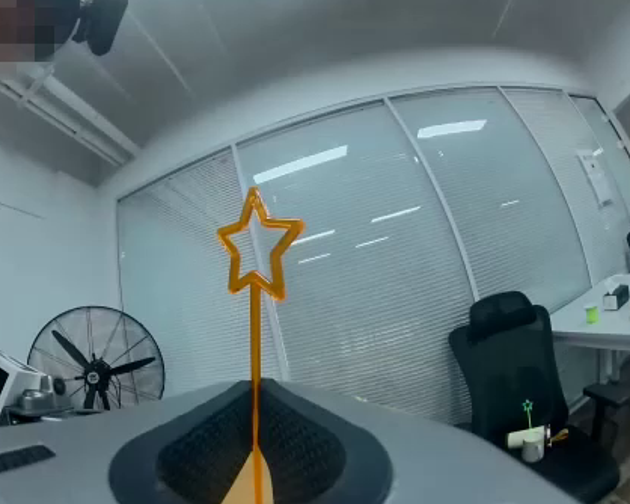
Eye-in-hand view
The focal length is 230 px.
**How far from the camera would you say the star stick @ (258,254) is?**
1.25 m

**For this image, determine the depth of the spot at pixel (342,323).**
1.18 m

**Estimate how far from the lens the spot at pixel (400,208) is.**
1.29 m

**Determine the distance from the spot at pixel (169,242) to the star stick @ (258,254).**
0.65 m

**Could you tell me how far apart the spot at pixel (412,388) and the spot at pixel (45,231) really are?**
2.43 m

**distance camera the spot at pixel (412,388)**
1.08 m

**Find which of the spot at pixel (159,138) and the spot at pixel (169,242) lies farther from the camera.**
the spot at pixel (159,138)

**Find the distance between the spot at pixel (210,144) and the camera.**
1.45 m

